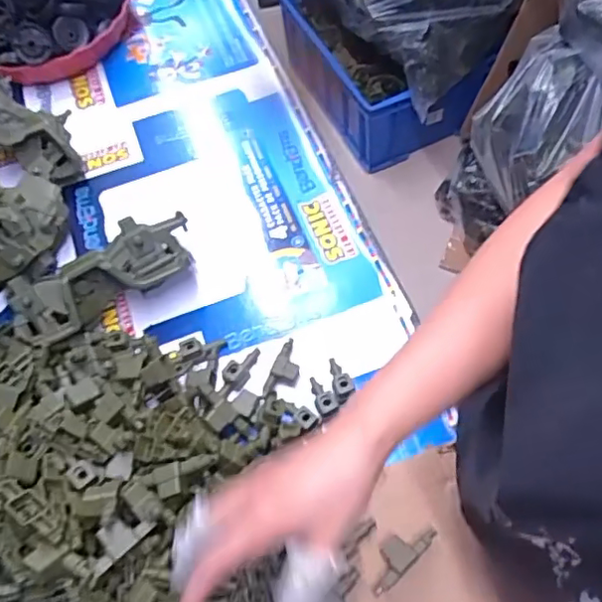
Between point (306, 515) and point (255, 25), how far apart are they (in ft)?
2.193

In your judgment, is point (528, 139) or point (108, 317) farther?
point (528, 139)

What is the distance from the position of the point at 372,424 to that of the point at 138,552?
0.223 meters

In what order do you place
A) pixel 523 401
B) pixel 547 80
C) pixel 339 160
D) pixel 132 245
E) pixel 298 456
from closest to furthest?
pixel 523 401
pixel 298 456
pixel 132 245
pixel 547 80
pixel 339 160

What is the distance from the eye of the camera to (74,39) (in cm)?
77.3

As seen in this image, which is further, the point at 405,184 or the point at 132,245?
the point at 405,184

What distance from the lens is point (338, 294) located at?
2.024 feet

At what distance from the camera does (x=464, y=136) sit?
160.1cm

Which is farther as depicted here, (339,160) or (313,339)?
(339,160)

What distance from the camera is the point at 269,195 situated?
0.674 meters

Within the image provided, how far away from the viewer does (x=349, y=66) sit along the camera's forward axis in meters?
1.499

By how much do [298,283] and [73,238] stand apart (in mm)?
258

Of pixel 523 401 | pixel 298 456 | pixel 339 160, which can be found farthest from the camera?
pixel 339 160

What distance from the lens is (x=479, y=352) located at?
13.16 inches

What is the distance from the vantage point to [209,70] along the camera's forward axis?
78.7cm

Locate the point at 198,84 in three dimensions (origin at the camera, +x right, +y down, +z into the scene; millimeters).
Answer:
(-131, -276, 773)

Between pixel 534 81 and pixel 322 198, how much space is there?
0.587 metres

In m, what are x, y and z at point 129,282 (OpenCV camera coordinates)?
(-0.163, -0.017, 0.575)

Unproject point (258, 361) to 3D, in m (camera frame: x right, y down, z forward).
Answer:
(-0.041, 0.060, 0.585)

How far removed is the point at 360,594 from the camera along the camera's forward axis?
464 millimetres

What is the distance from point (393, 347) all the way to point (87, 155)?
0.438 m

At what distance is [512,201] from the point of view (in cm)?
119.5

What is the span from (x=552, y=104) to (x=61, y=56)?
774mm
